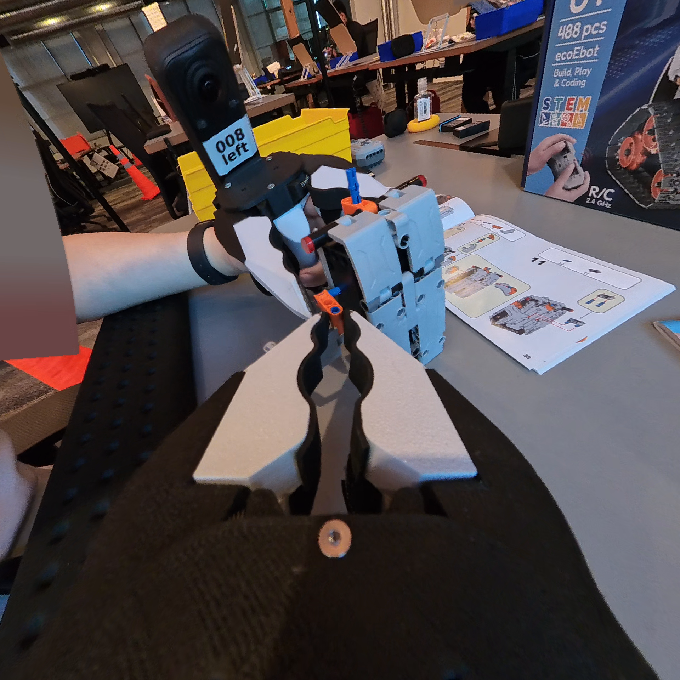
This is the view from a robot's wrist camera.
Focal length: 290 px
Estimate how far from the lens the assembly near column 397, row 265 is. Give it in centimetres. Round it.
14
What's the spatial distance between the small orange connector near column 329, row 303 and the open instruction booklet near column 544, row 294 in centimetres? Round it.
18
please estimate depth for the surface at column 127, row 340
Give it in centimetres. Round it.
29
the small orange connector near column 329, row 303 vs the surface at column 679, row 206, which is further away
surface at column 679, row 206
How far from the camera would you say the surface at column 223, row 79 is in centimetres? Round it.
18
Where along the depth axis is the open instruction booklet near column 544, row 294, counting from the camera in centimetres? Round it.
22
